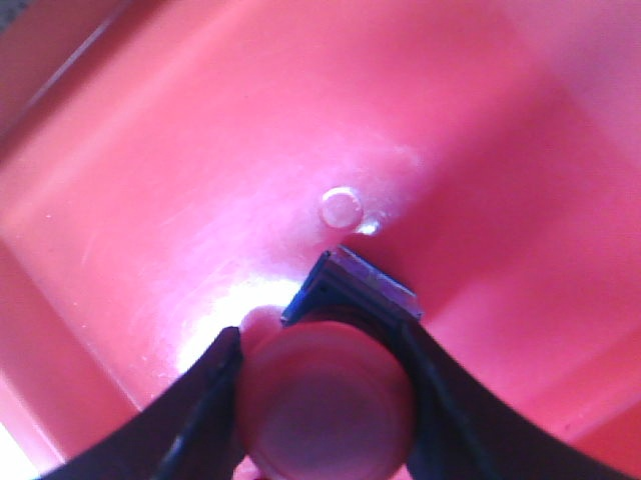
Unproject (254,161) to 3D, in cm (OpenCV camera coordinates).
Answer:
(-2.2, -2.4, 17.6)

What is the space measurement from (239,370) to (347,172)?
0.089 metres

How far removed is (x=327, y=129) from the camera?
0.170 metres

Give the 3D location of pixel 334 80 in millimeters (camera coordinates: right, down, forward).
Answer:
(6, -50, 168)

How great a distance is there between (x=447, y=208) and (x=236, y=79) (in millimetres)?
85

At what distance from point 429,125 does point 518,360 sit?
8.4 cm

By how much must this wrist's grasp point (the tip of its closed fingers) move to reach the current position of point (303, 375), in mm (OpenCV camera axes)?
(-6, -3, -19)

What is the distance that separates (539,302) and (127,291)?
0.148 metres

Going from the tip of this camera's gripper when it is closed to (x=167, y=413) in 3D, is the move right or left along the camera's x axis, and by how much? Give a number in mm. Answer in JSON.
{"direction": "left", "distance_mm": 26}

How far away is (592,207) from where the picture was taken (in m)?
0.157

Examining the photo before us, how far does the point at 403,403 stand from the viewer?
0.316 feet

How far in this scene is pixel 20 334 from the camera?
184 mm

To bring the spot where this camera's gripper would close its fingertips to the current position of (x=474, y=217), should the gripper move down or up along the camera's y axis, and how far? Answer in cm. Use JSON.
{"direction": "up", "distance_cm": 3.6}

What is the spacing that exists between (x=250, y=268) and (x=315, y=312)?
0.191 feet

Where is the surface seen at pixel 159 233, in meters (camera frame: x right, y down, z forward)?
(-0.059, 0.002, 0.185)

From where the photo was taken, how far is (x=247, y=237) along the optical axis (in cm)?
17.9

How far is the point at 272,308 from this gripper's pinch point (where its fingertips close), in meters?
0.066

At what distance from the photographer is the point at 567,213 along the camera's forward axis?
158 mm

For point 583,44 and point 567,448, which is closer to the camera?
point 567,448

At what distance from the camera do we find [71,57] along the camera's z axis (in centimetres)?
17.8

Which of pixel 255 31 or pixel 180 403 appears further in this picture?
pixel 255 31

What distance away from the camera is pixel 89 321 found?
194mm

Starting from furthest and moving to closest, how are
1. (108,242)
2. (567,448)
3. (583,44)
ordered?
(108,242), (583,44), (567,448)

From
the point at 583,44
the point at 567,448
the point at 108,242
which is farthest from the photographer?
the point at 108,242

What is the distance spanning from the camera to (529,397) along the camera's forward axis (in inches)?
6.52

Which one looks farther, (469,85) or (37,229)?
(37,229)

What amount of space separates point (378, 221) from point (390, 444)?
0.285 feet
